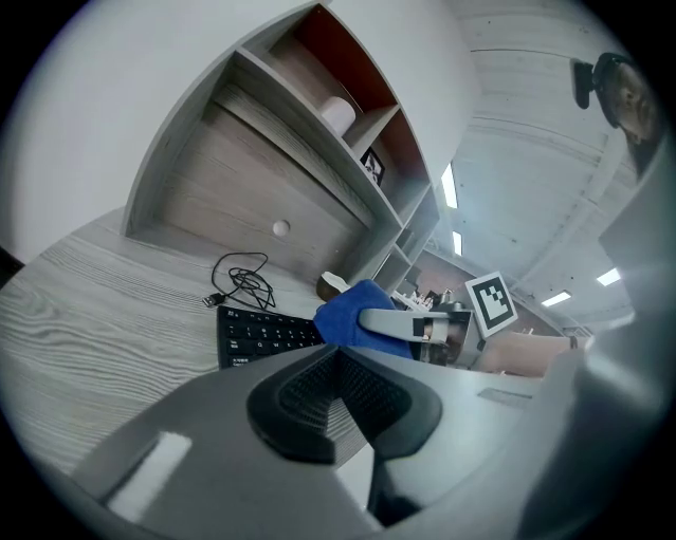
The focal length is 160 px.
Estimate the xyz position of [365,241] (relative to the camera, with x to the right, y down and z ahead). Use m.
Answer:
(0.109, -0.114, 0.621)

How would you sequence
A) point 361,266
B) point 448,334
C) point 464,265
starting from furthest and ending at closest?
1. point 464,265
2. point 361,266
3. point 448,334

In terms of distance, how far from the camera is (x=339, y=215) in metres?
0.521

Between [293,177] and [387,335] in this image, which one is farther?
[293,177]

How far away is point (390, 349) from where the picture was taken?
17.3 cm

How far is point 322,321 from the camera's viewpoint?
19.1 cm

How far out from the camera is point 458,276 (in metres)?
4.812

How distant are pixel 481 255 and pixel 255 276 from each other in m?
5.340

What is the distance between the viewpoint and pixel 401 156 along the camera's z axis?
1.551ft

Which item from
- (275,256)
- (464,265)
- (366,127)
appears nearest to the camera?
(366,127)

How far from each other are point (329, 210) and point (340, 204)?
43mm

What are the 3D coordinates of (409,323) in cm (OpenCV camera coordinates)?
(7.8, 5.9, 15.9)

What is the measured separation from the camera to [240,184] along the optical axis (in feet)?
1.028

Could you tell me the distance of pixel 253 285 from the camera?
0.271 meters

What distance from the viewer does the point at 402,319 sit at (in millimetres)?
163

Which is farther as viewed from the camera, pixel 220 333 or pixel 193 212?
pixel 193 212

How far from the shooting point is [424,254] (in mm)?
5704

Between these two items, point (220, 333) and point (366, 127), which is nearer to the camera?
point (220, 333)

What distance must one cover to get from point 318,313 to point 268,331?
6.6 cm

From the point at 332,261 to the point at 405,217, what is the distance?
0.318m

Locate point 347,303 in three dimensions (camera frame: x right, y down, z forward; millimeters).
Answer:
(12, 44, 203)

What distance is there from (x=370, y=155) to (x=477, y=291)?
508 millimetres

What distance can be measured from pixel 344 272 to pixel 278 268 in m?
0.272
